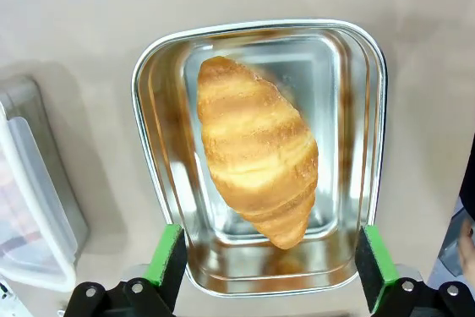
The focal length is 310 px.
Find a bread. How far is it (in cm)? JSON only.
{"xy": [258, 161], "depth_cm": 16.9}
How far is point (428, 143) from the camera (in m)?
0.220
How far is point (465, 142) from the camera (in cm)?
22.1
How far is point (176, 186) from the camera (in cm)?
18.4
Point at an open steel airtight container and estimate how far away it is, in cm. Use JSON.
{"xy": [372, 106], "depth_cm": 15.7}
